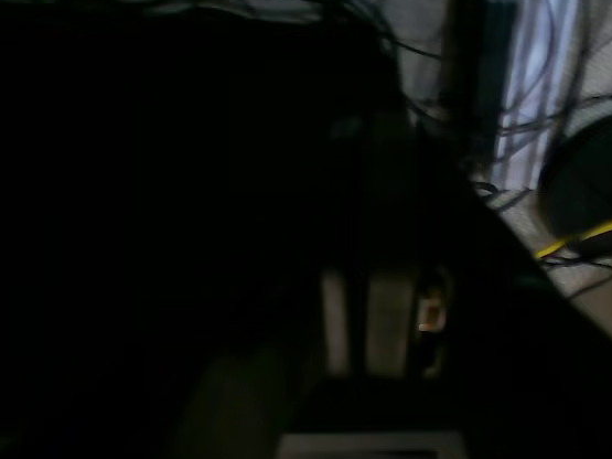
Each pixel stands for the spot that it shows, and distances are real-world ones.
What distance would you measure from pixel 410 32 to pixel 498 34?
0.091m

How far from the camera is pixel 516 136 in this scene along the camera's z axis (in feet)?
2.131

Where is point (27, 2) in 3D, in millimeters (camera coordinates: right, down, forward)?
(-272, -225, 617)

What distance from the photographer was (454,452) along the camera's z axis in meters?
0.257

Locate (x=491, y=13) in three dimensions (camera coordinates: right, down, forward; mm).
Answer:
(181, -210, 554)

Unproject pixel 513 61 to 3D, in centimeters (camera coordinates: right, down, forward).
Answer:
(21.8, -17.6, 59.6)

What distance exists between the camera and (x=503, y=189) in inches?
27.31

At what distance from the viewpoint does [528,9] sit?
22.31 inches

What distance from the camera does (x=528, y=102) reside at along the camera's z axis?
2.052ft

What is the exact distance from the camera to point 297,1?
59.7cm

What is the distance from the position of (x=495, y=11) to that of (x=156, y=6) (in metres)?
0.337

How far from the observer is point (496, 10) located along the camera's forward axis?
552 millimetres

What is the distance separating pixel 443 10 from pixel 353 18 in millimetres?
93

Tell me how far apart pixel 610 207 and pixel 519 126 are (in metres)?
0.190

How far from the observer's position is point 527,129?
2.117 ft

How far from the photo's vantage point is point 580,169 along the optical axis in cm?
70.3
